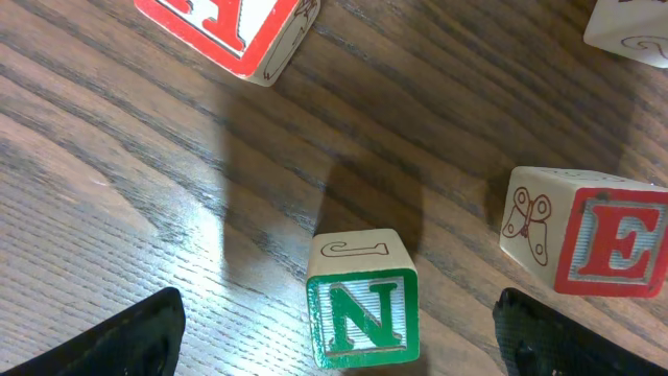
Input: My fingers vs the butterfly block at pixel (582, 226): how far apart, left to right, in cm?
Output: right 6.4 centimetres
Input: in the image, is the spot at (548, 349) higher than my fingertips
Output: no
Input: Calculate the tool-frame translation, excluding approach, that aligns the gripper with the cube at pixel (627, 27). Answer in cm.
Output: right 7.9 centimetres, then up 7.1 centimetres
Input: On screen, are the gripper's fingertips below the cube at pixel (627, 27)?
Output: yes
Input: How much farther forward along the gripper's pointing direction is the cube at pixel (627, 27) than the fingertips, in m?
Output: around 0.030 metres
